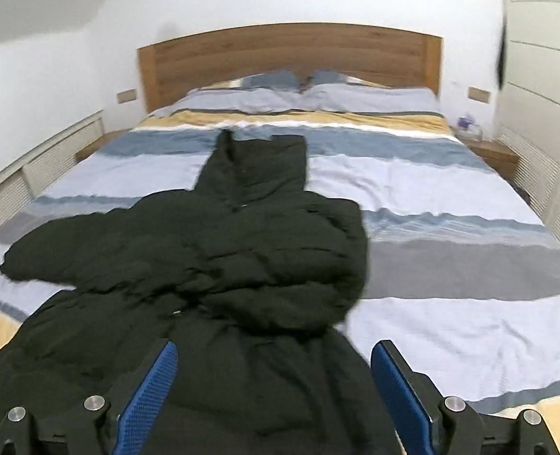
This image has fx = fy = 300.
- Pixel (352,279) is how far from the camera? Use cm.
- Around 39.1 cm.
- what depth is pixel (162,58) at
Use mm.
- I'd say 1603 mm.
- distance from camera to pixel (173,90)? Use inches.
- 67.8 in, roughly.
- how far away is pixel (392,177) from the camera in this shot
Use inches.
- I'd say 30.5 in.
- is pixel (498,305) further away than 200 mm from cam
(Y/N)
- Y
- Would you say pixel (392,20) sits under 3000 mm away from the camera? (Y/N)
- Y
